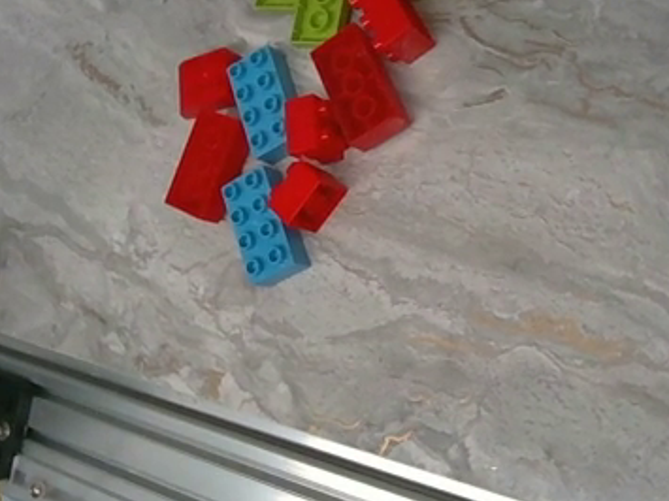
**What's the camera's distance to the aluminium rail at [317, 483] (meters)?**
0.411 meters

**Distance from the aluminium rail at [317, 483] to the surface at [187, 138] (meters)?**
0.230 meters

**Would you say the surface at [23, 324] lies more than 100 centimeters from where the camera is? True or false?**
false

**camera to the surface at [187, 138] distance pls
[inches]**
19.0 inches

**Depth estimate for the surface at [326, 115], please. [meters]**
0.403 meters

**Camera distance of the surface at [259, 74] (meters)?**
0.431 meters

